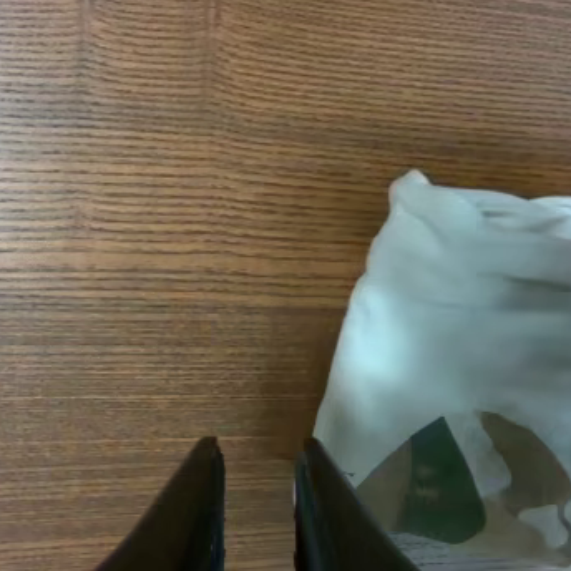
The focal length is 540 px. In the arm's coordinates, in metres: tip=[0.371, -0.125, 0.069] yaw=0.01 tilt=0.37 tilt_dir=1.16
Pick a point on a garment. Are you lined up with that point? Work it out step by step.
Garment: pixel (483, 432)
Where the gripper would land: (222, 348)
Offset right in the picture ≈ 0.084 m
Offset up in the picture ≈ -0.026 m
Picture right, in the arm's axes = (cos(yaw), sin(yaw)) = (cos(0.01), sin(0.01)) = (1.000, 0.010)
Picture up, in the arm's axes = (-sin(yaw), cos(yaw)) = (-0.010, 1.000)
Move = offset right × picture right + offset up × picture up = 0.084 × (1.000, 0.010) + (-0.026) × (-0.010, 1.000) = (0.084, -0.025) m
New position = tip + move = (0.371, -0.125) + (0.084, -0.025) = (0.455, -0.150) m
Distance to move = √(0.084² + (-0.025)²) = 0.088 m
Lined up (within 0.02 m)? 0.088 ≥ 0.02, so no
